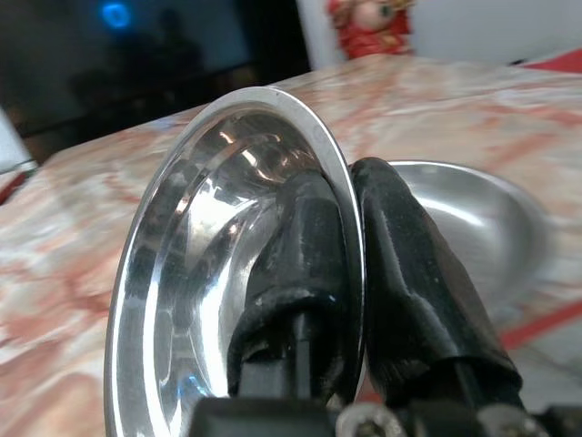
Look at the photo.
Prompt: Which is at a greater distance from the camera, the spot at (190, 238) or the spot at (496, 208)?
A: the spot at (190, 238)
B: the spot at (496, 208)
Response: B

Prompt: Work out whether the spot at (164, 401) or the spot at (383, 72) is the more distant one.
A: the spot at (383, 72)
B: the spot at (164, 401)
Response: A

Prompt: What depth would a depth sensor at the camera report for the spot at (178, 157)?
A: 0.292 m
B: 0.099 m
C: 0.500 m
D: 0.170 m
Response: D

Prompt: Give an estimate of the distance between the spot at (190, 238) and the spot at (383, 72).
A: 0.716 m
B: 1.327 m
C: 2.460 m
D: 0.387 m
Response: A

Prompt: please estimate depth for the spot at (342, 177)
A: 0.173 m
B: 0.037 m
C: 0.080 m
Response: C

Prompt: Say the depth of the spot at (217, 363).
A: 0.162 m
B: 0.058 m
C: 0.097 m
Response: A

